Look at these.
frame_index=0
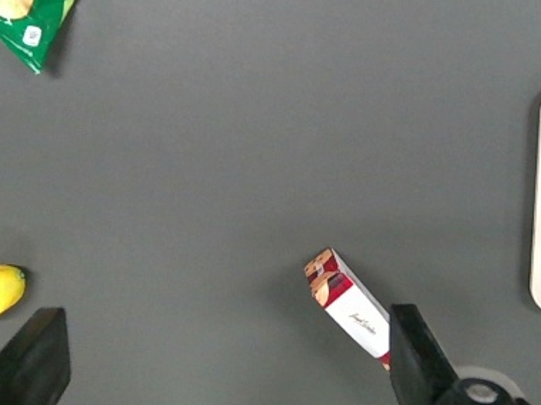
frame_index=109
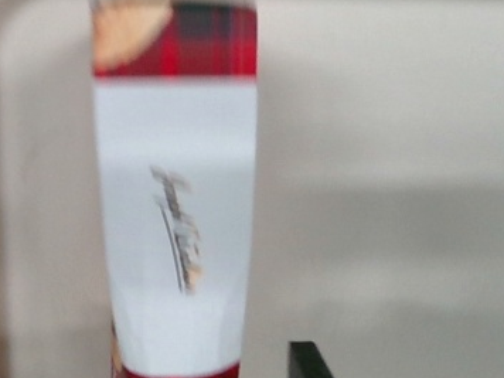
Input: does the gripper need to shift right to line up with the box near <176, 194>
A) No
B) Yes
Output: B
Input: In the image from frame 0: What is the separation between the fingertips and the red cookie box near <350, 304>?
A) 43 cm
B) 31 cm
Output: A
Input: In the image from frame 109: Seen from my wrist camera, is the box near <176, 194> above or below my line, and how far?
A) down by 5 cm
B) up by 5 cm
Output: B
